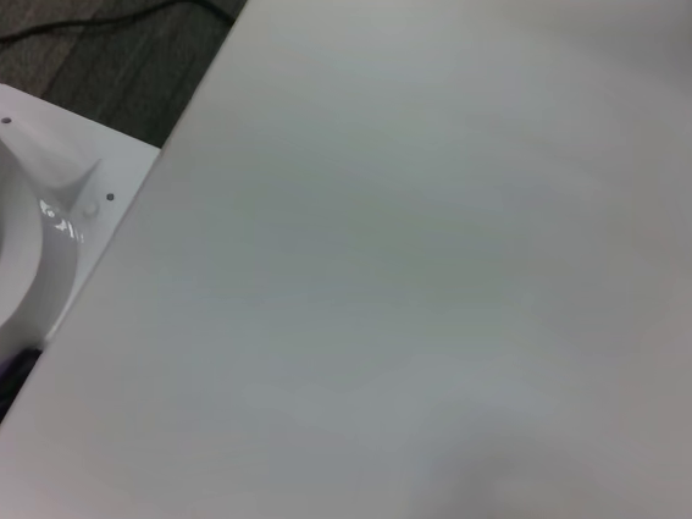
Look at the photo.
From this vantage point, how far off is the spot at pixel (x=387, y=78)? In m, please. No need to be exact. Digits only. 0.23
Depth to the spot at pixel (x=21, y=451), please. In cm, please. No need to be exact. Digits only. 20
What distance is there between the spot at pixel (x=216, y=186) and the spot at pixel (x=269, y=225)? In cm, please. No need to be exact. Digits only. 2
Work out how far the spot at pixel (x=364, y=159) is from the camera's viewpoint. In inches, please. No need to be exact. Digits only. 9
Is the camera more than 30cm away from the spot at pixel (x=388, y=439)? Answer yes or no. No.
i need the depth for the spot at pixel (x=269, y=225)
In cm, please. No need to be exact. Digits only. 22
